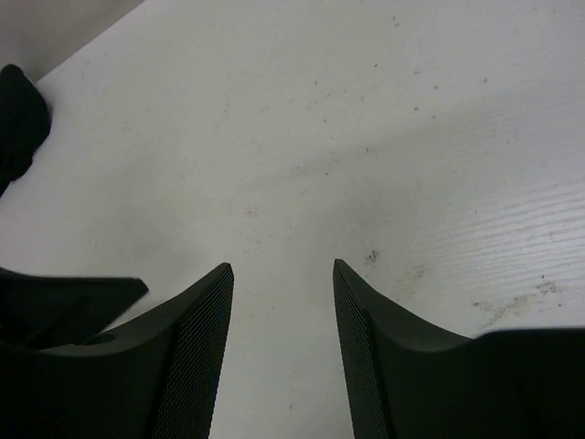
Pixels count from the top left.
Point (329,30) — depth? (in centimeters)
It's roughly 31.4 cm from the lens.
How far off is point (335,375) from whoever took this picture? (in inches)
Point (335,375) sits about 9.2 in away.
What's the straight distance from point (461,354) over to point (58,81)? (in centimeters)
Around 74.6 cm.
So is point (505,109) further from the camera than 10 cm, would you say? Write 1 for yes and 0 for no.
1
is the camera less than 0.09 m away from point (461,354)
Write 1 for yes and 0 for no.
1
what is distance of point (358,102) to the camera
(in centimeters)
The depth is 27.9 cm.
